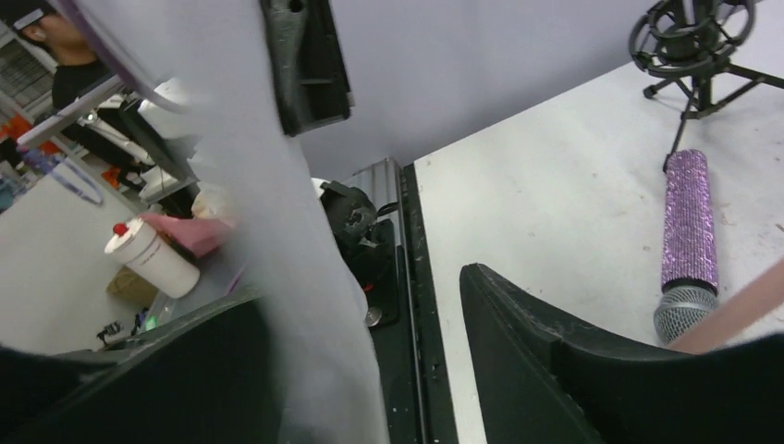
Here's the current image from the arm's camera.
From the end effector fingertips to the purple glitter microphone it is 12.9 inches.
